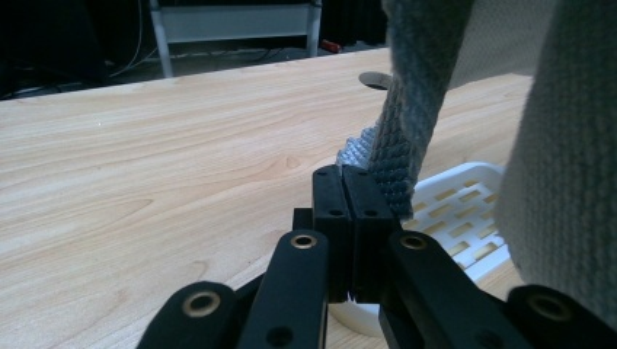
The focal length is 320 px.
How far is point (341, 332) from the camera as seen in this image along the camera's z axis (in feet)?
0.53

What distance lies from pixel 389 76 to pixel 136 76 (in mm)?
1588

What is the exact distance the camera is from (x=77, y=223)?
192 millimetres

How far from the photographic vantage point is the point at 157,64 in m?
1.71

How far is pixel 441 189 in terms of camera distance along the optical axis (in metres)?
0.23

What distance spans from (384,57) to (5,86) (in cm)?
167.1

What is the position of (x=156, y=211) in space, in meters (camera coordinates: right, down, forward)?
(-0.099, 0.024, 0.205)

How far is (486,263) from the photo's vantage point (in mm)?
181

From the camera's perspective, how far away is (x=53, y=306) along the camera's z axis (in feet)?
0.51

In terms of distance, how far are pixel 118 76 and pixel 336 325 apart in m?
1.81

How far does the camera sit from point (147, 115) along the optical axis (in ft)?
0.93

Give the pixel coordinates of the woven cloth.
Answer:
[415, 93]

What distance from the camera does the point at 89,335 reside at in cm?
14.8

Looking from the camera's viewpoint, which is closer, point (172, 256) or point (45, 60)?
point (172, 256)

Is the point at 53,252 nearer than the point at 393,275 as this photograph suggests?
No

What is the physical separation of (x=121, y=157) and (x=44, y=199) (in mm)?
55

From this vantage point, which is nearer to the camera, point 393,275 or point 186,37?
point 393,275

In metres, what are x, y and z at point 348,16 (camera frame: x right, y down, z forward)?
(0.266, -1.062, 2.111)
